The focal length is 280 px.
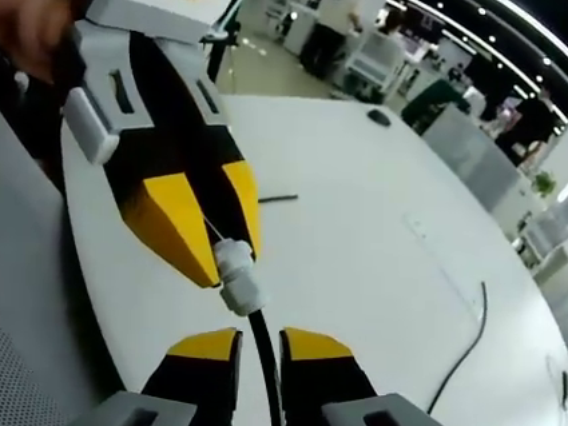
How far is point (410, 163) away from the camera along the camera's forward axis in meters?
0.820

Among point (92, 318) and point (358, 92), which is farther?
point (358, 92)

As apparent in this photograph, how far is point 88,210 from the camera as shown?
0.295 meters

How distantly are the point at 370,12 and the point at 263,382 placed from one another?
567.7 centimetres

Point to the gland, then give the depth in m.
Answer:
[241,278], 0.111 m

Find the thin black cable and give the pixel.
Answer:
(269,375)

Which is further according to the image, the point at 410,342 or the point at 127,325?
the point at 410,342

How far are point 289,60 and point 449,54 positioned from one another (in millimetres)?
3421

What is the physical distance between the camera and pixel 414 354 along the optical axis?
1.198ft

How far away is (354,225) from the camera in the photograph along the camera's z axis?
1.638 ft

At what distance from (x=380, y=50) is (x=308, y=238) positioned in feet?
9.010

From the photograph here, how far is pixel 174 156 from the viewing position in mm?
106

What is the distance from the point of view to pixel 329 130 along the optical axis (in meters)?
0.713

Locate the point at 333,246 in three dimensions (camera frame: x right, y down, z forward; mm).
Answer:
(78, 53, 440)

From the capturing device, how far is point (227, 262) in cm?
11.2

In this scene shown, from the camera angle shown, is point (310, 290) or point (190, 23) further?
point (310, 290)

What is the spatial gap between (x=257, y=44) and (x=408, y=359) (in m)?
4.002

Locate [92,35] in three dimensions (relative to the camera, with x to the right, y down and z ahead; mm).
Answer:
(-82, -78, 85)

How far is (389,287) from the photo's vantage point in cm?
43.3
